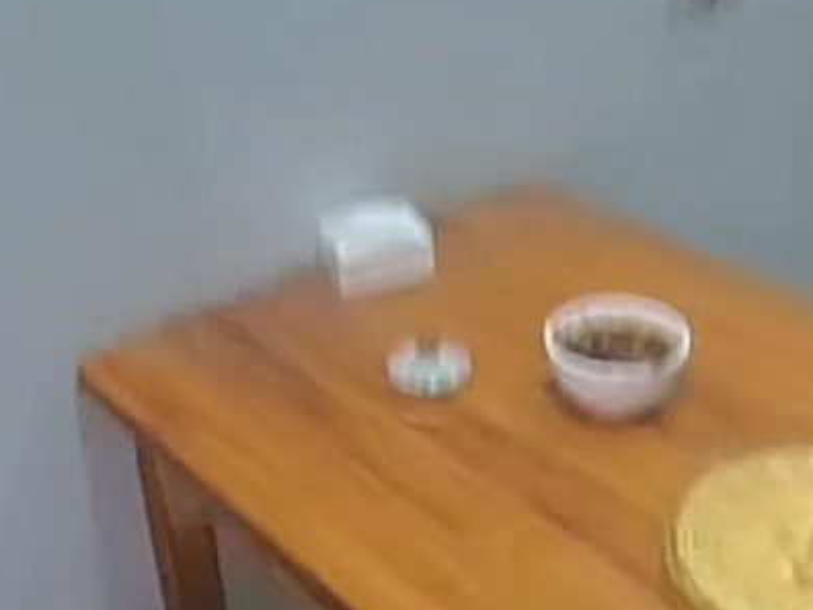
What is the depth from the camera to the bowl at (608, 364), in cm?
122.6
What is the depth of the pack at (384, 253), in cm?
145.2
